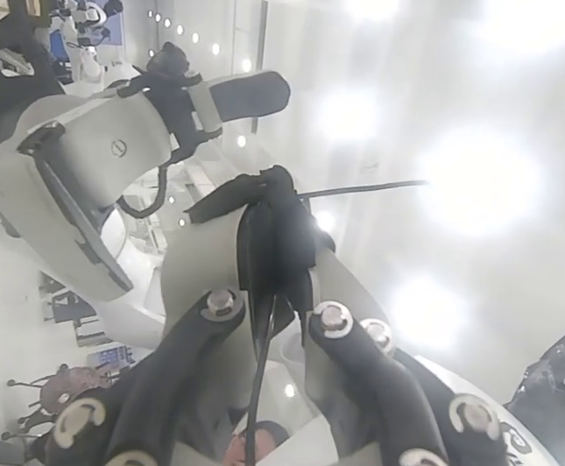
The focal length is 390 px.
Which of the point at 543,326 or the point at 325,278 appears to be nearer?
the point at 325,278

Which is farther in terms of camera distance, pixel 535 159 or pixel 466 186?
pixel 466 186

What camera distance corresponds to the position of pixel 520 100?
11.189 ft

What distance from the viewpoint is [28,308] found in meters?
3.925

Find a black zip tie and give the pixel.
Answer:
(361, 187)

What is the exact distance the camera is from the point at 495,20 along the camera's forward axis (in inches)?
136.80

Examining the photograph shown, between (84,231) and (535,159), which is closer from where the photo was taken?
(84,231)

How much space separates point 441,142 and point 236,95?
13.950 feet

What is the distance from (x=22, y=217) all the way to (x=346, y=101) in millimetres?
5017

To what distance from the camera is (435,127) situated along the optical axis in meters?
4.025

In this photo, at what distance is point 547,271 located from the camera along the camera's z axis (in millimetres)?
3476

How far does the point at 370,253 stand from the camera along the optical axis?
485.3 centimetres

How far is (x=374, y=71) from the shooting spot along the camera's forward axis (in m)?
4.465

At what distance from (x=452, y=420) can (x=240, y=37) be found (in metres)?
6.688

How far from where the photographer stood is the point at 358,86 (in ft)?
15.223

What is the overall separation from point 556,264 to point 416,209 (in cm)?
140.2

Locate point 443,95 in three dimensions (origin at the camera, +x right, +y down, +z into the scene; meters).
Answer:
(1.656, -1.421, 3.909)

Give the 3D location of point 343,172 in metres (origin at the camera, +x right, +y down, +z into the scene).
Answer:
(0.801, -0.800, 4.967)
